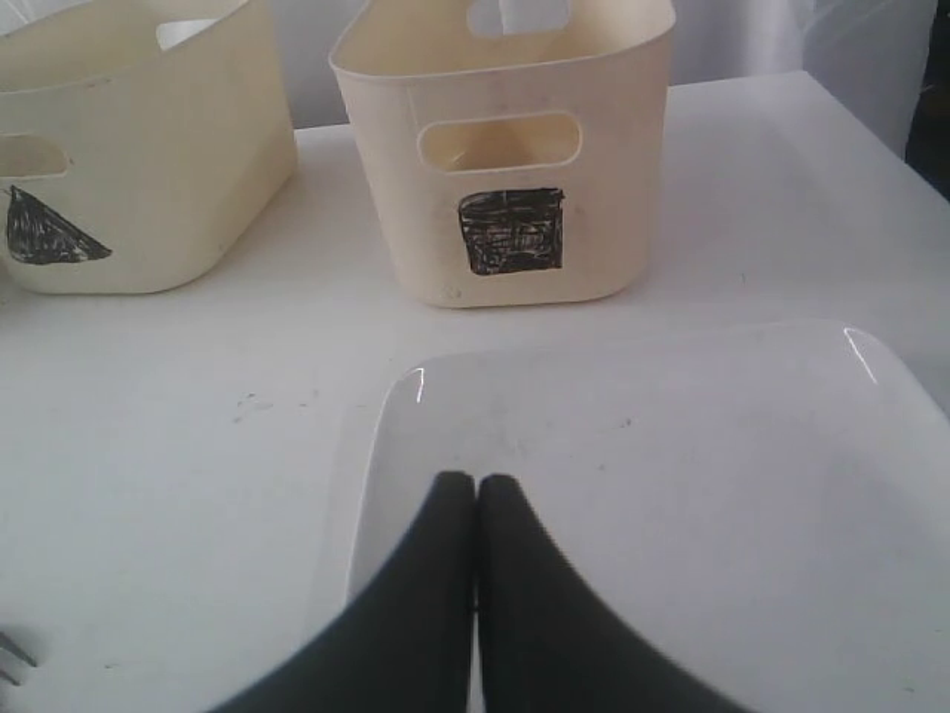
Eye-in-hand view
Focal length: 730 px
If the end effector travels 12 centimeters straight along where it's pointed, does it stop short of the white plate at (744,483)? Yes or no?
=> Yes
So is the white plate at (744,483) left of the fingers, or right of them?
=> Right
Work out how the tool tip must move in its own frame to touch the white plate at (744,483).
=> Right 12.0 centimeters, then down 10.4 centimeters, then forward 17.2 centimeters
